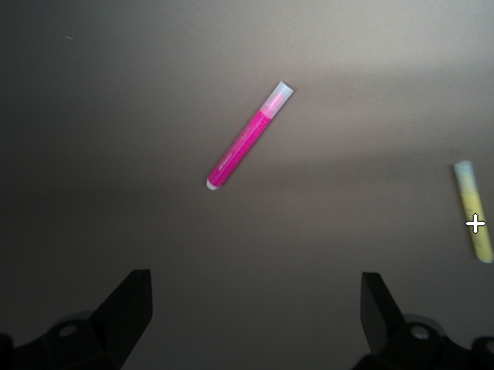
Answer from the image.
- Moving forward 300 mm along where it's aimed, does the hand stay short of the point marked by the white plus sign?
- no
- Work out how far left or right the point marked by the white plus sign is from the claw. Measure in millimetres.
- The horizontal offset in the image from the tool tip to the point marked by the white plus sign is 230 mm to the right.
